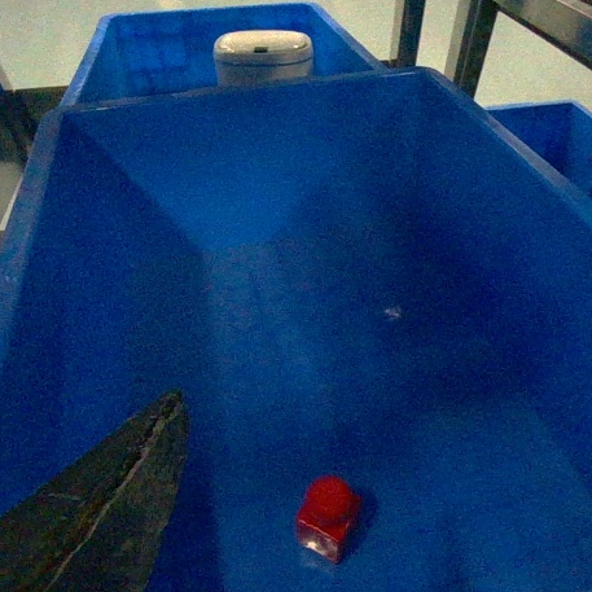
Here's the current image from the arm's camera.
the red block measured width: 1.4 in
farther one between the pale round container and the red block: the pale round container
the pale round container to the red block straight line: 23.4 in
